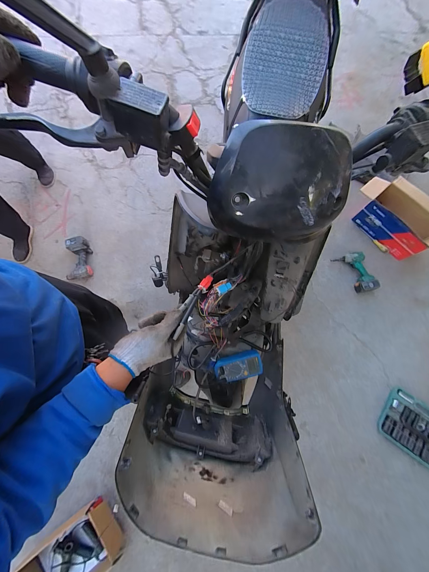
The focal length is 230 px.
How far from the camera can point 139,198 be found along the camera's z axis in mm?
1462

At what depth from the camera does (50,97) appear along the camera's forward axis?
4.976 ft

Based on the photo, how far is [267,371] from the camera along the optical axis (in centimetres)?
82.1

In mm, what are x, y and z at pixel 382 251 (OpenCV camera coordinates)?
(1041, -212, 1401)

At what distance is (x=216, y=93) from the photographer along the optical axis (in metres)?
1.694

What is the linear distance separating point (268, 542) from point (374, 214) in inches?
59.29

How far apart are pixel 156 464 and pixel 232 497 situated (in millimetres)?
193

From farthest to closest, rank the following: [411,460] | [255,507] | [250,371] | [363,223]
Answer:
1. [363,223]
2. [411,460]
3. [250,371]
4. [255,507]

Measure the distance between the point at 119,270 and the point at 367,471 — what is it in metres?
1.622

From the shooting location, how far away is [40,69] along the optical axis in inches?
10.32

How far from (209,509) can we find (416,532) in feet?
3.956

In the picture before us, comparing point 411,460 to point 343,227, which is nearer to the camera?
point 411,460

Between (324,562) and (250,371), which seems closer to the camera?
(250,371)

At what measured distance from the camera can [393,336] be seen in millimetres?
1213

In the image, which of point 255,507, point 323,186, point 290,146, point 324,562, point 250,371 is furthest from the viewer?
point 324,562

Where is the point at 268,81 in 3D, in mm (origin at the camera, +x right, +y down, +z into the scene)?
(184, -695, 769)

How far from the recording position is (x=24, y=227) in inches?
51.25

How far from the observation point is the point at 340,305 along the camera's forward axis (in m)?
1.291

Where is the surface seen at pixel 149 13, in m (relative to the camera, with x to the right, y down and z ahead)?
(-0.535, -2.227, 1.847)

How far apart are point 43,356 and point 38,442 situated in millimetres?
118

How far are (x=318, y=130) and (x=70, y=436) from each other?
1.665 ft

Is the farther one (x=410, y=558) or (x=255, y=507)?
(x=410, y=558)

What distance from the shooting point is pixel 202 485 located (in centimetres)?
54.4
